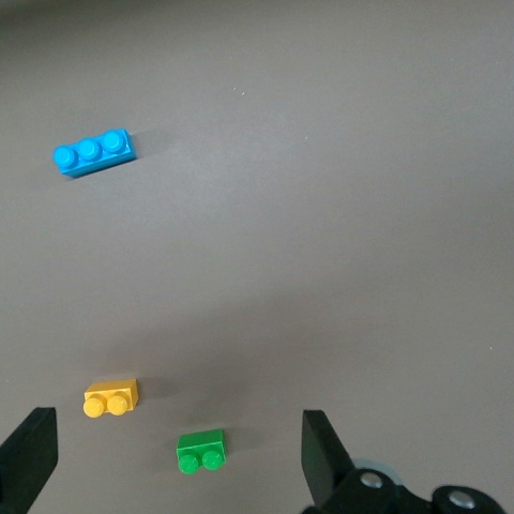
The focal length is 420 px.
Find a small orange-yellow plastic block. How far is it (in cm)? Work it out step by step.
Pixel: (115, 396)
Endpoints: (85, 401), (137, 395)
Span in pixels = √((137 − 85)² + (401 − 395)²) = 52 px
Real span ≈ 6.7 cm
Depth = focal length × real span / span in pixels = 420 × 6.7 / 52 = 54.1 cm
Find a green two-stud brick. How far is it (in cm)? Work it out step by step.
Pixel: (200, 449)
Endpoints: (177, 455), (225, 448)
Span in pixels = √((225 − 177)² + (455 − 448)²) = 49 px
Real span ≈ 6.5 cm
Depth = focal length × real span / span in pixels = 420 × 6.5 / 49 = 55.7 cm
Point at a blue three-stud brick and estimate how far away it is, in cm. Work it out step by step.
Pixel: (93, 154)
Endpoints: (57, 165), (131, 141)
Span in pixels = √((131 − 57)² + (165 − 141)²) = 78 px
Real span ≈ 9.6 cm
Depth = focal length × real span / span in pixels = 420 × 9.6 / 78 = 51.7 cm
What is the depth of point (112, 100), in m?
0.552
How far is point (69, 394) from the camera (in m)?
0.587
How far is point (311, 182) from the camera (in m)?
0.555
